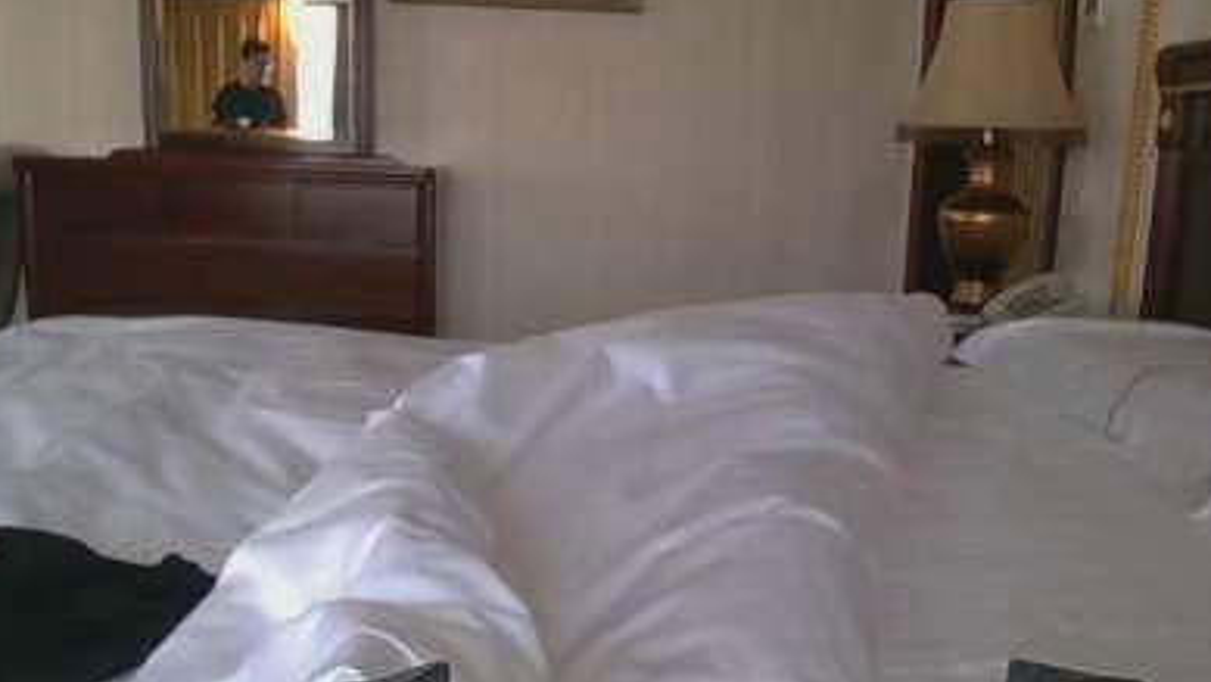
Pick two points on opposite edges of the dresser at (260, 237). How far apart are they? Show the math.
Actual span ≈ 113.8 cm
Edges: (23, 226), (433, 246)
Span in pixels = √((433 - 23)² + (246 - 226)²) = 410 px
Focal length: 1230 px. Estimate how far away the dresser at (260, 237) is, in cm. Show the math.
Depth = focal length × actual span / span in pixels = 1230 × 113.8 / 410 = 341.4 cm
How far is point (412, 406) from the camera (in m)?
0.878
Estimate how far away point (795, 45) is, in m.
3.998
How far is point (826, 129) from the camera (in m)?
4.063
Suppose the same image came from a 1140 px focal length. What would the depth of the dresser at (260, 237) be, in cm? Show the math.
Depth = focal length × actual span / span in pixels = 1140 × 113.8 / 410 = 316.4 cm
